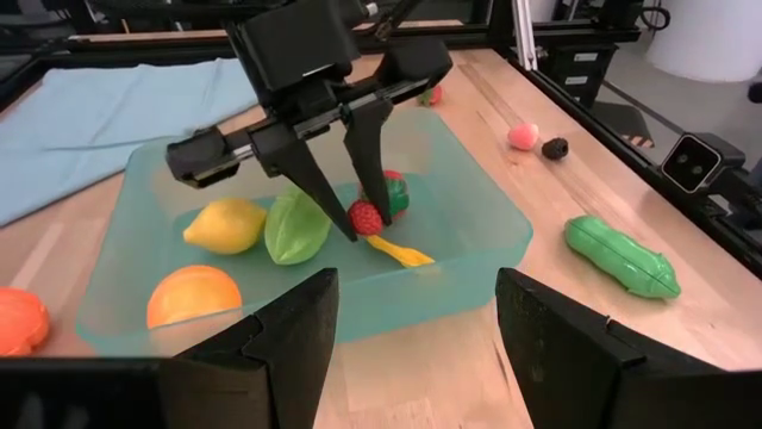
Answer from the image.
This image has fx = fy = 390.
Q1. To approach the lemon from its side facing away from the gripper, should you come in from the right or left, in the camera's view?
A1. Left.

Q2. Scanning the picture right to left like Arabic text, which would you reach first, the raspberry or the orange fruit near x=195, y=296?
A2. The raspberry.

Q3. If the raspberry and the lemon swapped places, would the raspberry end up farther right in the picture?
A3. No.

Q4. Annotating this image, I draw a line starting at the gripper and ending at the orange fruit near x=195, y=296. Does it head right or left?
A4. Left.

